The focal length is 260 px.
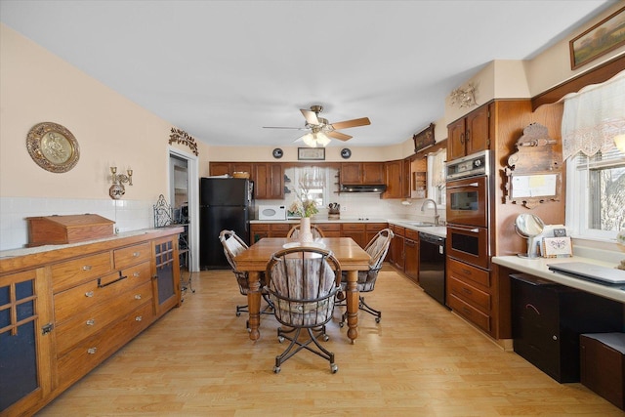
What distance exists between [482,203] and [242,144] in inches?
166

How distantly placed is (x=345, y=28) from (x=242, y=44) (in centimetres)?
77

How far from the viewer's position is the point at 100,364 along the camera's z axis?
6.45ft

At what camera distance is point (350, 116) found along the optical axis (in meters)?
3.52

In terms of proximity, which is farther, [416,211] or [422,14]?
[416,211]

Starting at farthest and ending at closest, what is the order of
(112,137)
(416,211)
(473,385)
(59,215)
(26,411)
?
(416,211) > (112,137) > (59,215) > (473,385) > (26,411)

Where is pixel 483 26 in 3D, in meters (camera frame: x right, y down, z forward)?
(1.17, -1.24, 1.75)

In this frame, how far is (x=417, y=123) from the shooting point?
392cm

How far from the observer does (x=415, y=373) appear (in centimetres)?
185

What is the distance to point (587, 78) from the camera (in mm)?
1741

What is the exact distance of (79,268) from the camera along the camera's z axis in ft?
5.67

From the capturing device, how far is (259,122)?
375 cm

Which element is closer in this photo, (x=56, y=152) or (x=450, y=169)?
(x=56, y=152)

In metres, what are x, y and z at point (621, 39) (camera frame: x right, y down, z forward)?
(1.86, -1.01, 1.54)

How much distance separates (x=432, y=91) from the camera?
2768 millimetres

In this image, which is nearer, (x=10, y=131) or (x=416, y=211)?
(x=10, y=131)

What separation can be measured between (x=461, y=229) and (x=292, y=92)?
225cm

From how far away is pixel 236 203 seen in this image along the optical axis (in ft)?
15.6

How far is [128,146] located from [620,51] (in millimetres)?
4185

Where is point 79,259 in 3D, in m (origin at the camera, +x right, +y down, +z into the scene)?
(-1.57, 0.34, 1.73)

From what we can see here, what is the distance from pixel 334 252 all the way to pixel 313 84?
168 centimetres

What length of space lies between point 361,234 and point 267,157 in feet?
8.18

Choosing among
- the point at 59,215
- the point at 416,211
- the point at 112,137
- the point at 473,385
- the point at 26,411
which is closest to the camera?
the point at 26,411
